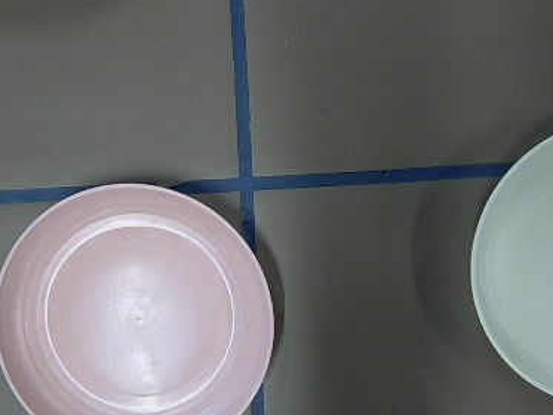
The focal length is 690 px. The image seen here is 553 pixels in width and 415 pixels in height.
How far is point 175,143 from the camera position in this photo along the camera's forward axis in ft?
1.644

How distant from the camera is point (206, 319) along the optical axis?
50.5cm

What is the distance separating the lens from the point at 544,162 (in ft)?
1.579

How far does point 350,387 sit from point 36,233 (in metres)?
0.257

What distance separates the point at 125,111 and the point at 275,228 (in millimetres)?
138

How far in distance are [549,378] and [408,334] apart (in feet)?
0.336

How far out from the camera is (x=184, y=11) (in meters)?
0.495

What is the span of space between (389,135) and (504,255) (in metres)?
0.119

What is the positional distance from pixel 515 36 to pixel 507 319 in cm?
20.1

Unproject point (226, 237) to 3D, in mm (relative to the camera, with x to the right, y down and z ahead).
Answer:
(-36, 22, 490)

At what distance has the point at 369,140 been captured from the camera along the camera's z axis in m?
0.500

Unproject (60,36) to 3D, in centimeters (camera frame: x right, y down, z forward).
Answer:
(-15.6, -12.3, 49.6)

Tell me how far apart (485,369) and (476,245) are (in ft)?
0.330

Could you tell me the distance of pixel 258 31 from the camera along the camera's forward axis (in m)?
0.496

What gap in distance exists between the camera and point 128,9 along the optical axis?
1.625 feet

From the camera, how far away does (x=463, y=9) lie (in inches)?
19.49

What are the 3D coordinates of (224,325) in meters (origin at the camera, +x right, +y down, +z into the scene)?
(-0.038, 0.087, 0.505)

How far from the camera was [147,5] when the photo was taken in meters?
0.495
